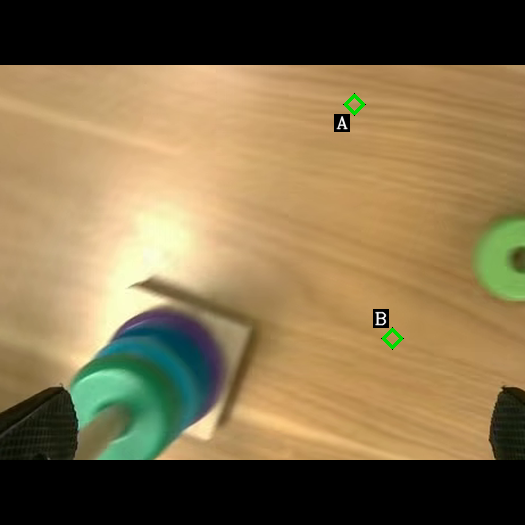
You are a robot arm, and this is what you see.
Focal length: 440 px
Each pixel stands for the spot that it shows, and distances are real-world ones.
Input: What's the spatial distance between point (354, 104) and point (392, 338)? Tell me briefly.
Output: I get 157 millimetres.
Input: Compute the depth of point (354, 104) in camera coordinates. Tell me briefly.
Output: Roughly 279 millimetres from the viewpoint.
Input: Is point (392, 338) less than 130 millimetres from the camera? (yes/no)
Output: No.
